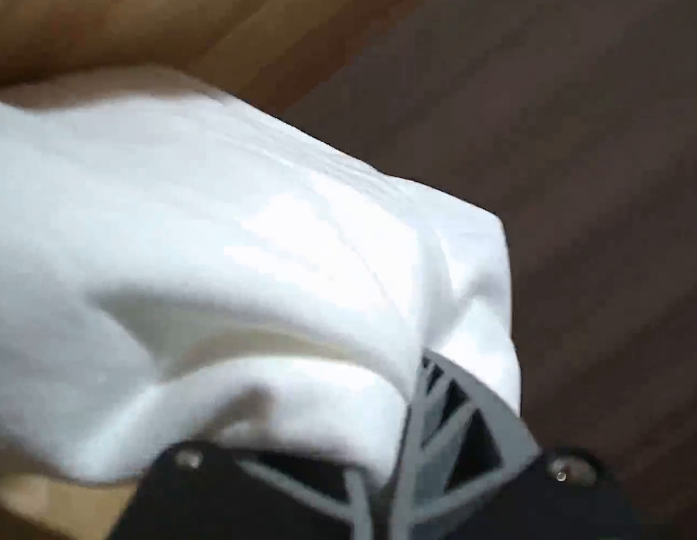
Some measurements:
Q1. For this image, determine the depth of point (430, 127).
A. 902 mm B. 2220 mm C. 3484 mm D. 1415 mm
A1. A. 902 mm

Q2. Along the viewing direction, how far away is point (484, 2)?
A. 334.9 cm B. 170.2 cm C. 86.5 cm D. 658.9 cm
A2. C. 86.5 cm

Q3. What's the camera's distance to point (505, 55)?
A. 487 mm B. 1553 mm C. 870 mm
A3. C. 870 mm

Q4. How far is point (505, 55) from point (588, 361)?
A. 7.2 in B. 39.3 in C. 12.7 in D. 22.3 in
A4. D. 22.3 in

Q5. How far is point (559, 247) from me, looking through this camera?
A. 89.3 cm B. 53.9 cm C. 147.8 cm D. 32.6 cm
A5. A. 89.3 cm

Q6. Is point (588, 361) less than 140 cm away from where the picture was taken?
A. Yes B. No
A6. A. Yes

